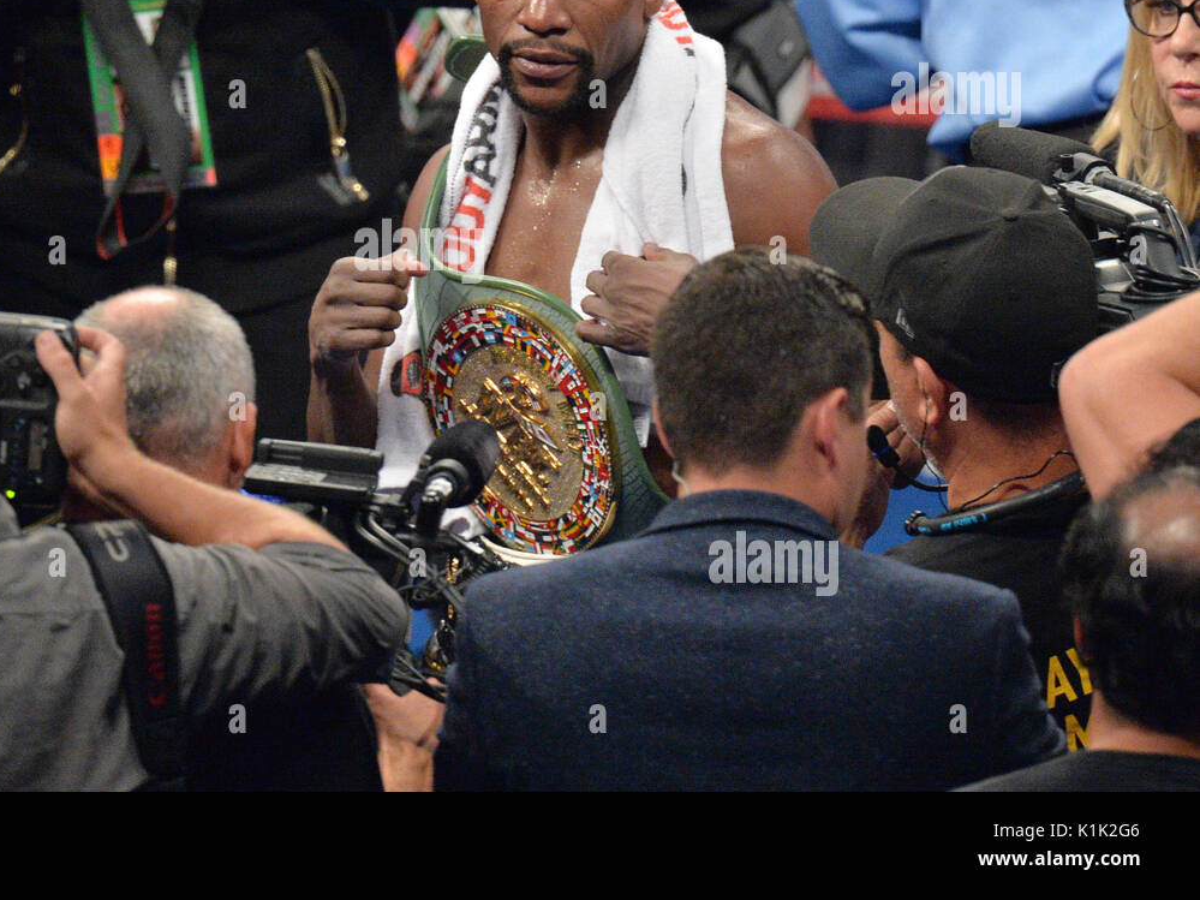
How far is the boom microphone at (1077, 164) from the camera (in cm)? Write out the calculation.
Edge pixels: (969, 142), (1167, 200)
Actual size across the view ≈ 26.0 cm
Apparent size = √((1167 - 969)² + (200 - 142)²) = 206 px
Focal length ≈ 2200 px
Depth = focal length · actual size / apparent size = 2200 · 26.0 / 206 = 277.7 cm
